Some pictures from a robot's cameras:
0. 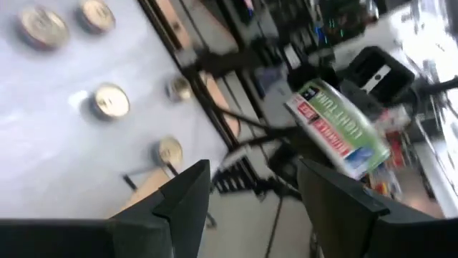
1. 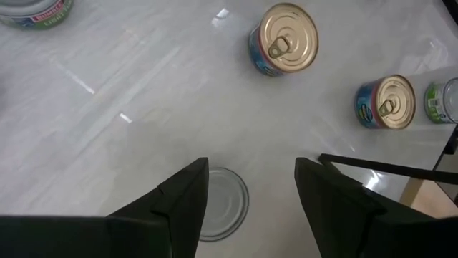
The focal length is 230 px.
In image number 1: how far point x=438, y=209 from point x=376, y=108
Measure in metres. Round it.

Approximately 0.17 metres.

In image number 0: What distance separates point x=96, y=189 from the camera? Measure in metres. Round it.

0.53 metres.

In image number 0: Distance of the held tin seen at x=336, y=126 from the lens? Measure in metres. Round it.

Roughly 0.20 metres from the viewpoint.

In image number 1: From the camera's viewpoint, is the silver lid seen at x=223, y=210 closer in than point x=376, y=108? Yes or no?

yes

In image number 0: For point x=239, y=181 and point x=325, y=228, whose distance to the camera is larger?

Point x=239, y=181 is the more distant one.

